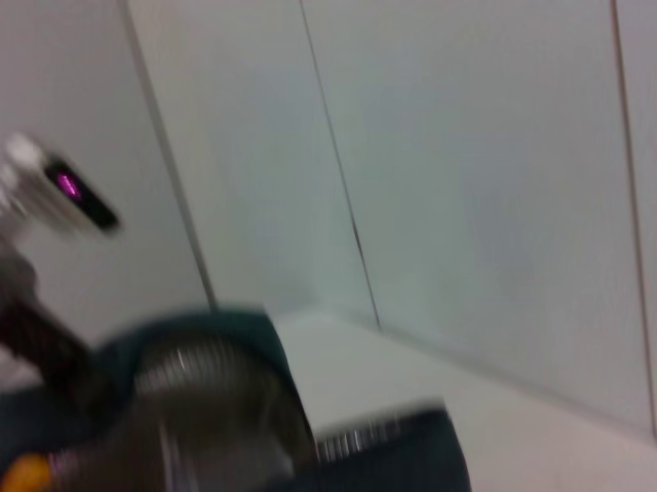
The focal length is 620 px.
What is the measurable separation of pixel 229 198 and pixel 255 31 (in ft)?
1.211

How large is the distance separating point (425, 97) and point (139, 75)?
3.258 ft

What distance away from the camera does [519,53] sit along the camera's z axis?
1.525 ft

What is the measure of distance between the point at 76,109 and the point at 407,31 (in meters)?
1.018

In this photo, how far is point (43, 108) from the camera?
133.6 centimetres

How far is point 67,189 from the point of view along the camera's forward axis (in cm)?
41.3

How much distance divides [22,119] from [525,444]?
1236 millimetres

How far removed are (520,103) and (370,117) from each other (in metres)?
0.205

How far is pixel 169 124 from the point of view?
135.8 cm

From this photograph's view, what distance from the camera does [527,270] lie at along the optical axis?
0.536m

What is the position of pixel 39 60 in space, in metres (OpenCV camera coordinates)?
(-0.620, -0.394, 1.314)

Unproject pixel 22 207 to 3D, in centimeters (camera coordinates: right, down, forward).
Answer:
(-20.6, -2.7, 41.3)

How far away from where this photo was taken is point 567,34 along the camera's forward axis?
42.6cm

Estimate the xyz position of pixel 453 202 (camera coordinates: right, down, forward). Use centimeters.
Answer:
(11.1, -4.4, 58.7)

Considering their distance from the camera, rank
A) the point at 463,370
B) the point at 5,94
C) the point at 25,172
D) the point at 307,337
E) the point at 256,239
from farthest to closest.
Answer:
the point at 5,94 > the point at 256,239 > the point at 307,337 > the point at 463,370 > the point at 25,172

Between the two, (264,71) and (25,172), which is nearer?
(25,172)

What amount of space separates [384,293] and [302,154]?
21.2 centimetres

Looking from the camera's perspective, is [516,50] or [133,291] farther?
[133,291]

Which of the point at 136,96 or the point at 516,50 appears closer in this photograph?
the point at 516,50

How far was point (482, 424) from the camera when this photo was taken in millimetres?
540

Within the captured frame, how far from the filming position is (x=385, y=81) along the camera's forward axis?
611mm

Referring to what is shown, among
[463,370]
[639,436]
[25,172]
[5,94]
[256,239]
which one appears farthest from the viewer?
[5,94]

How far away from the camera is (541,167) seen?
484mm
